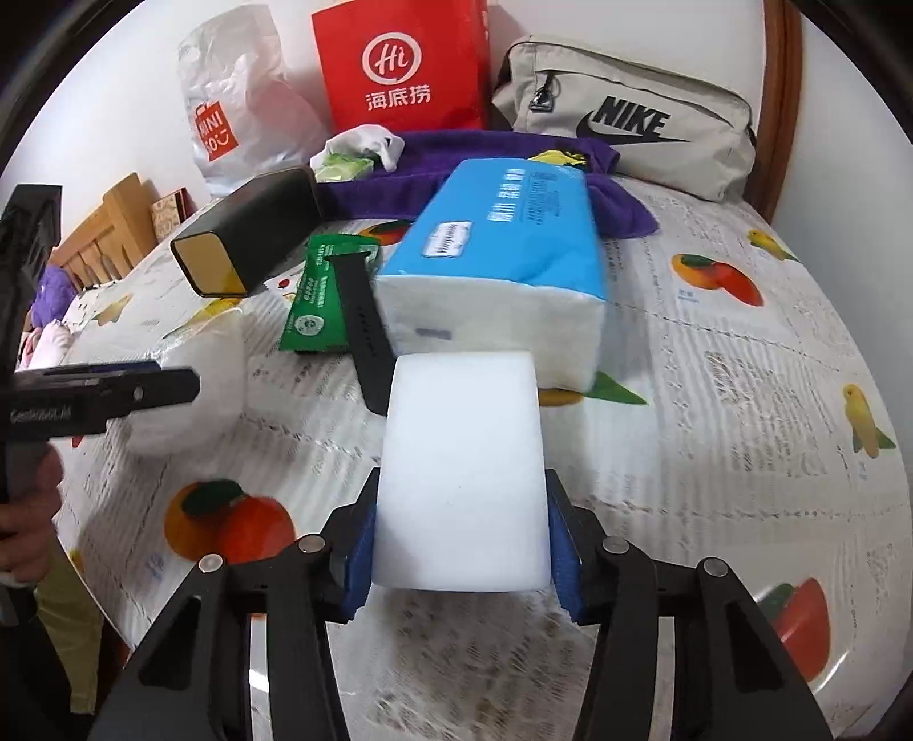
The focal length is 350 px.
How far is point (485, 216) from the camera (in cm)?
14.1
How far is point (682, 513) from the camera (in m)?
0.113
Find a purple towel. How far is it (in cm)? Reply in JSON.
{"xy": [400, 194], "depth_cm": 25.4}
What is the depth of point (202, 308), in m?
0.228
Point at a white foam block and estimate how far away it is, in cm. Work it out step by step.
Location: (461, 489)
Endpoints: (380, 471), (543, 471)
Span in pixels = 543 − 380 = 163 px
Physical span ≈ 5.0 cm
Depth = focal length × physical span ÷ span in pixels = 350 × 5.0 ÷ 163 = 10.7 cm
